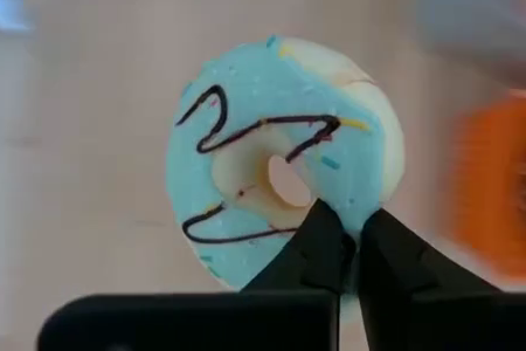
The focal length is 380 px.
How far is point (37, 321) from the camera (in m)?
0.183
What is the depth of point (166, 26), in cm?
20.0
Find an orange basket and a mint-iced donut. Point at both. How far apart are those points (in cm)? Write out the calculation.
Orange basket: at (512, 132), depth ≈ 22.2 cm
Mint-iced donut: at (282, 100), depth ≈ 9.4 cm
Offset across the image ≈ 12.7 cm
Depth offset = 22.2 - 9.4 = 12.8 cm
Total distance = √(offset across the image² + depth offset²) = √(12.7² + 12.8²) = 18.0 cm
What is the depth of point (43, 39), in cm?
18.0
